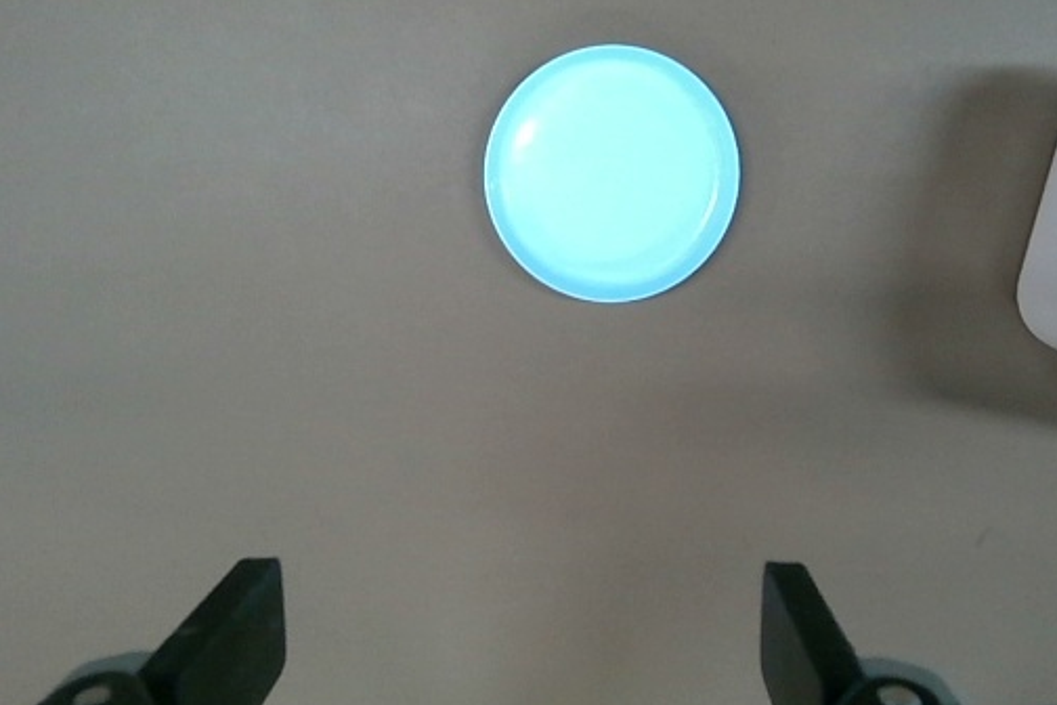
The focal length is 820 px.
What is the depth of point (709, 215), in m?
0.601
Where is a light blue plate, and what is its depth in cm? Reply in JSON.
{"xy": [611, 181], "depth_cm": 60.7}
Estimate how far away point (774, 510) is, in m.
0.650
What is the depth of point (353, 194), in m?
0.620
